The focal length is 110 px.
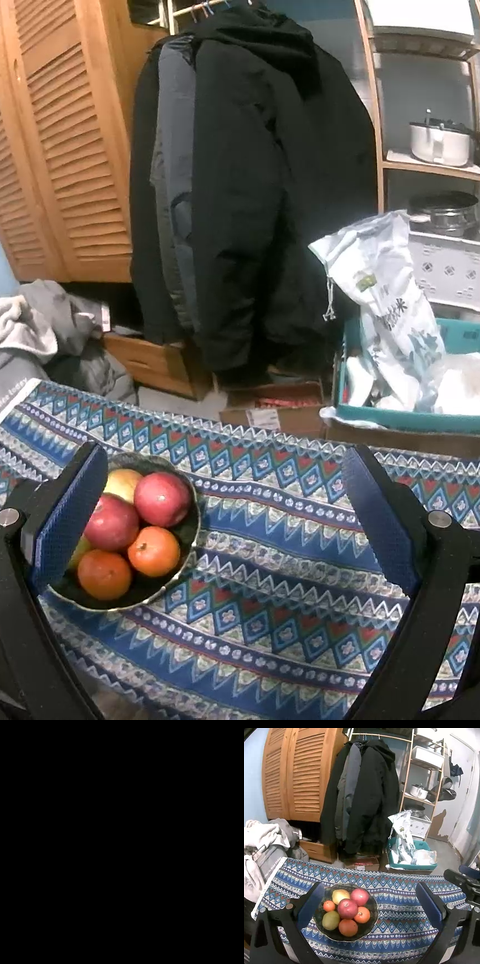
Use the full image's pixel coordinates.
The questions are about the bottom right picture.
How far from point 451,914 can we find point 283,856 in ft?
2.390

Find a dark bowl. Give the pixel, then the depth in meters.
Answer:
(372, 905), 0.378 meters

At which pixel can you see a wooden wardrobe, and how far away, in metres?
[297, 773], 0.571 metres

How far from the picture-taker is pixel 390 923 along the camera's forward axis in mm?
331

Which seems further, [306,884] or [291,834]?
[291,834]

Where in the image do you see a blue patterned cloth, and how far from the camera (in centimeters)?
(397,909), 38.9 centimeters

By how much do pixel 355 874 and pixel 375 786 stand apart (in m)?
0.477

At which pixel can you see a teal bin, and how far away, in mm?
[412, 862], 696 mm

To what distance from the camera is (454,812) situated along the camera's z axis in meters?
1.342

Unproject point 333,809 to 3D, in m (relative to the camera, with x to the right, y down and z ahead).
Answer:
(-0.176, -0.224, 0.635)

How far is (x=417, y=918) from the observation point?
14.23 inches

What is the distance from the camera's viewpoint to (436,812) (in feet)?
4.730

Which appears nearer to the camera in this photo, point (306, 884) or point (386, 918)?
point (386, 918)

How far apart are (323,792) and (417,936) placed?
0.923 m

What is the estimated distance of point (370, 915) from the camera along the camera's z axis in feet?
1.139

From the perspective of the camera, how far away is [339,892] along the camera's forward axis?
397 millimetres

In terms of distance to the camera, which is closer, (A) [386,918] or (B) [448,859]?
(A) [386,918]

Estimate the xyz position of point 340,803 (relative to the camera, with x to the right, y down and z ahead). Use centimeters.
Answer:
(-12.8, -24.3, 60.3)

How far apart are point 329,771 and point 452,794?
3.157 feet

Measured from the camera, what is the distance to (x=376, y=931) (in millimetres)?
311

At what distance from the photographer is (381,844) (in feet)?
2.537
